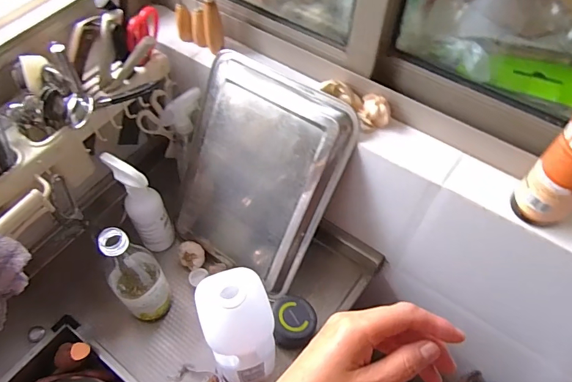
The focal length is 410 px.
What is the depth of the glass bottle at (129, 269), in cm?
71.2
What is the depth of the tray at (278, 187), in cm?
74.3
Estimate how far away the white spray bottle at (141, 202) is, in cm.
77.8
